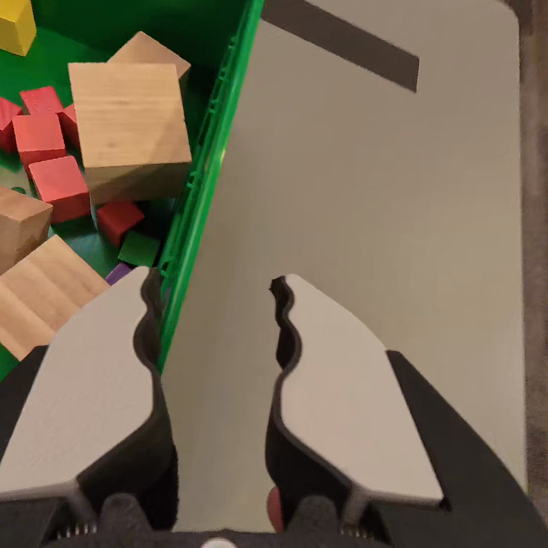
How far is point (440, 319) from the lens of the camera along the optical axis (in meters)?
0.306

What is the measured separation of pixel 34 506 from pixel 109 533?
1.4 centimetres

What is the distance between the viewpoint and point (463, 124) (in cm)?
39.9

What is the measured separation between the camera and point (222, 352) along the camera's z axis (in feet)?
0.762

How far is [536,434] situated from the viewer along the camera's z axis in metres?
1.204

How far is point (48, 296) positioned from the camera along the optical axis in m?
0.157

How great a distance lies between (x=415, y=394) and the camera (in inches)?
3.29

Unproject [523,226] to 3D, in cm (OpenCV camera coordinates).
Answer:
(86.1, -14.5, 151.3)

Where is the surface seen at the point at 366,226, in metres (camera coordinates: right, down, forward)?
(0.068, -0.033, 0.312)

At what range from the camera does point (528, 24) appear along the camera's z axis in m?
2.026

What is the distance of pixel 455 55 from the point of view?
434 millimetres

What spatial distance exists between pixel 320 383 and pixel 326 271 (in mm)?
204

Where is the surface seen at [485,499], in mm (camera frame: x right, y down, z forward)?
(33, 37, 64)

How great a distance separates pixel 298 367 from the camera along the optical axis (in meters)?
0.086
